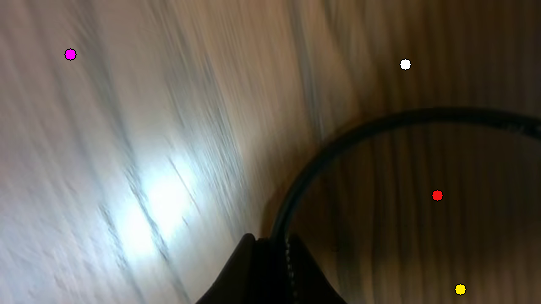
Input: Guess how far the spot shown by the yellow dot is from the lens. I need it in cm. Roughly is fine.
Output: approx. 10 centimetres
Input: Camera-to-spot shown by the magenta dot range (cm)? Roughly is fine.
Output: approx. 9 centimetres
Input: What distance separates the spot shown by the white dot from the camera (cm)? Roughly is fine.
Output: approx. 9 centimetres
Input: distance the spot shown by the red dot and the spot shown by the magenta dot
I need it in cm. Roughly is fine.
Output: approx. 13 centimetres
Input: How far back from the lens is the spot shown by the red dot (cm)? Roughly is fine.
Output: approx. 9 centimetres
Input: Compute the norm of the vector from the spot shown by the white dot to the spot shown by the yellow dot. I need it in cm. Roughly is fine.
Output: approx. 8 centimetres
